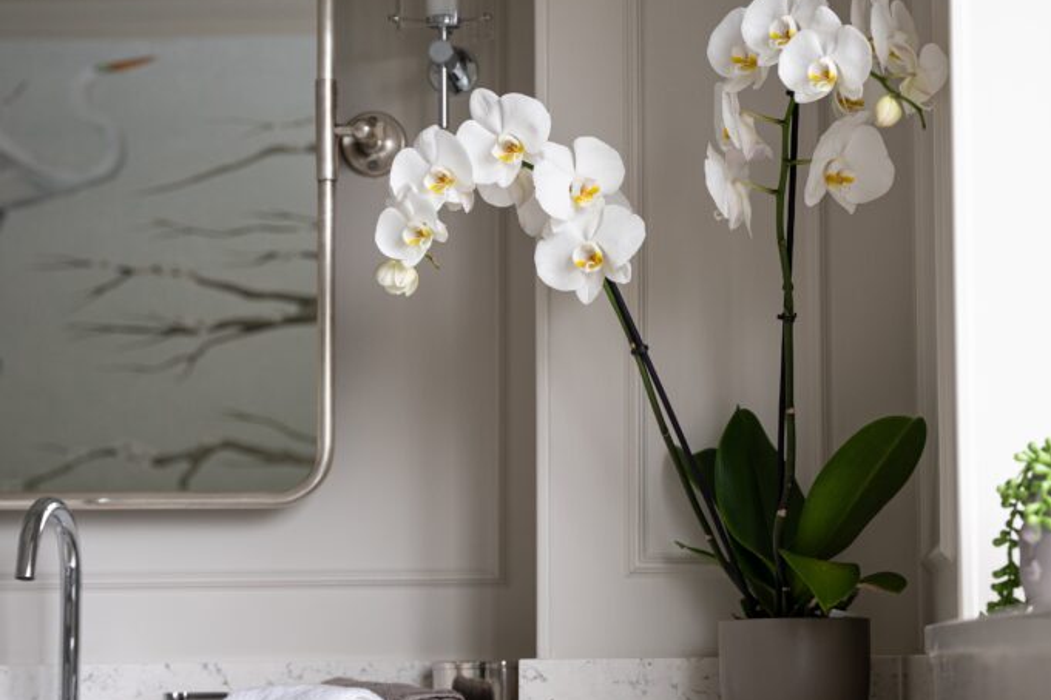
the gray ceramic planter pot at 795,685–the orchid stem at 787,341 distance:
0.3 m.
